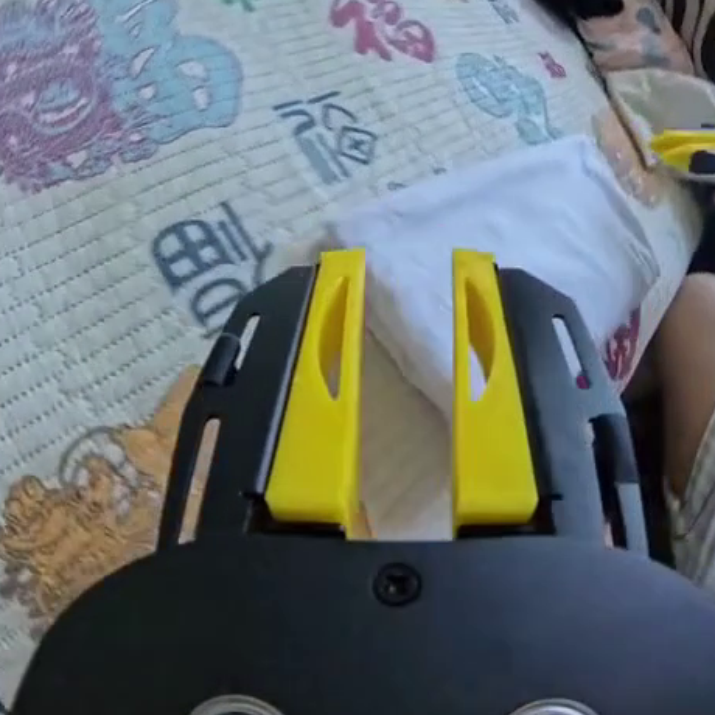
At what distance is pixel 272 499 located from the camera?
0.072 metres

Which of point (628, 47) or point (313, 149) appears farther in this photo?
point (628, 47)

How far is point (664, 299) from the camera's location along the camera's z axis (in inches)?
18.74

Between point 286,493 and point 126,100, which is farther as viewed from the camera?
point 126,100

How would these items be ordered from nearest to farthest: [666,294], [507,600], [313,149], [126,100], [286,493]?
[507,600] < [286,493] < [126,100] < [313,149] < [666,294]

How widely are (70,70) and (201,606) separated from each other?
312 mm

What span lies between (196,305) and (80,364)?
7.2 cm

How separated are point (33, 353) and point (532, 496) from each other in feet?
0.783

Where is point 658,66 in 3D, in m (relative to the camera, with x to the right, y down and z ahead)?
(0.525, -0.479, 0.518)

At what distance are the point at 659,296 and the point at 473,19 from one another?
429 mm

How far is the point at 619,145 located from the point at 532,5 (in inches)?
10.94

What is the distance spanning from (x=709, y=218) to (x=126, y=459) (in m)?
0.974

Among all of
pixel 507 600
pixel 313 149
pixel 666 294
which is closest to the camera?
pixel 507 600

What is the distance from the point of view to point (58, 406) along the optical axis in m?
0.203

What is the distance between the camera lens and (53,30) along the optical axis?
0.204 meters

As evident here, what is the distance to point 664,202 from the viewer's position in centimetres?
53.2

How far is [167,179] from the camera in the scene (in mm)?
237

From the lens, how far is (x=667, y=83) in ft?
1.677

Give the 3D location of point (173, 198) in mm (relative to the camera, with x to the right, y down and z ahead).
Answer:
(-113, -89, 237)

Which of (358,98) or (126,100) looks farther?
(358,98)

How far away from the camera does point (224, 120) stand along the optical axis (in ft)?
0.837

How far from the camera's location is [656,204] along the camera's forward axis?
0.514 meters

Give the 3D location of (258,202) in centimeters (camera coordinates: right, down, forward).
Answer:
(-6.4, -9.5, 26.0)
